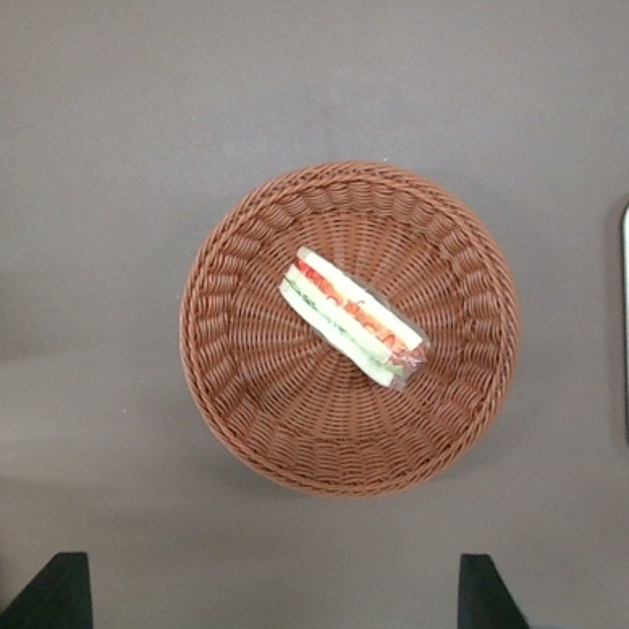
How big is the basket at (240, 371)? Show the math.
Actual span ≈ 29.0 cm
Edge pixels: (180, 329), (518, 329)
Apparent span = 518 − 180 = 338 px
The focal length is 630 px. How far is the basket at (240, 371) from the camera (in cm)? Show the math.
Distance = focal length × actual span / apparent span = 630 × 29.0 / 338 = 54.1 cm
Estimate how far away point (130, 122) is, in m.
0.56
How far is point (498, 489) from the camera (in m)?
0.62
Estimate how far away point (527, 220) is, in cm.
57.3
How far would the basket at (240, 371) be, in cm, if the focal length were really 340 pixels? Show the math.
Distance = focal length × actual span / apparent span = 340 × 29.0 / 338 = 29.2 cm
